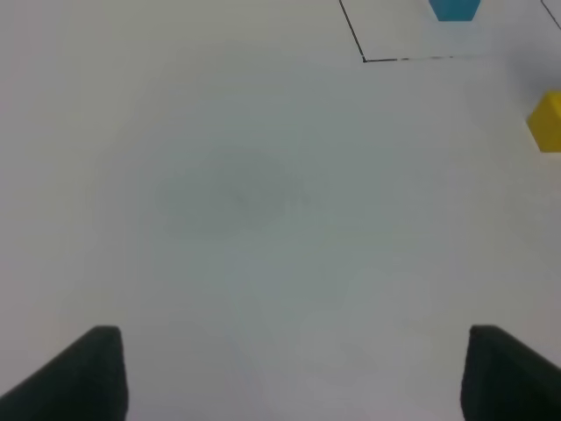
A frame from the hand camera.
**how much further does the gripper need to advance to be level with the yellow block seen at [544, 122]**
About 36.0 centimetres.

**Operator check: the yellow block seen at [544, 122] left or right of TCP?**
Right.

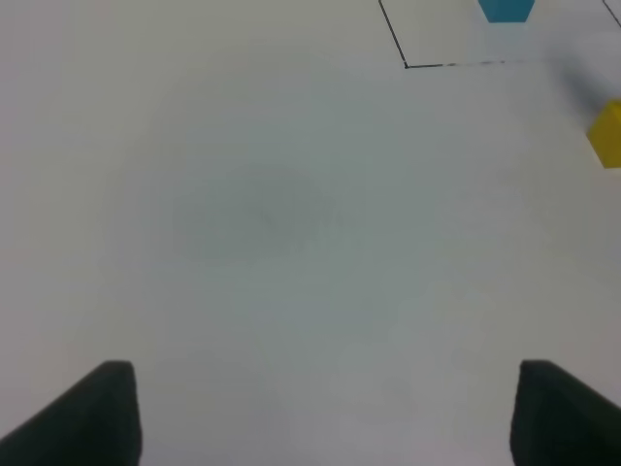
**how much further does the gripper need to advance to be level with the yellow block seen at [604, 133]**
About 36.2 centimetres.

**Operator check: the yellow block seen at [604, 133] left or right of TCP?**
Right.

